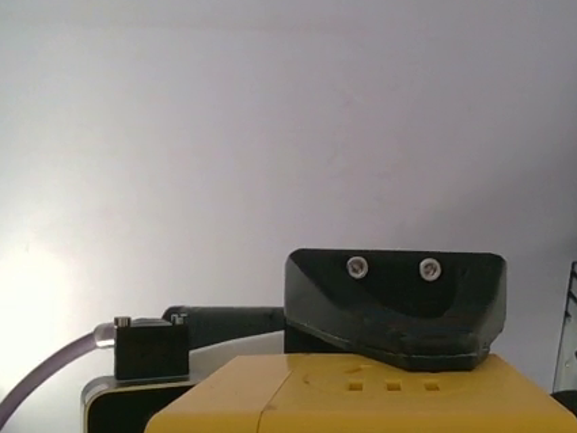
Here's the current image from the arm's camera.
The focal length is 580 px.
Camera-wise, the surface at <342, 420> or the surface at <391, 117>, which is closer?
Options: the surface at <391, 117> | the surface at <342, 420>
the surface at <342, 420>

Judge whether the surface at <547, 177> lies more than 30 cm away from the camera.
Options: No | Yes
Yes

Which one is closer to the lens, the surface at <420, 262> or the surface at <475, 41>, in this image?
Options: the surface at <420, 262> | the surface at <475, 41>
the surface at <420, 262>

In this picture, how far from the camera is the surface at <272, 31>?
Options: 108.4 cm | 65.9 cm
65.9 cm

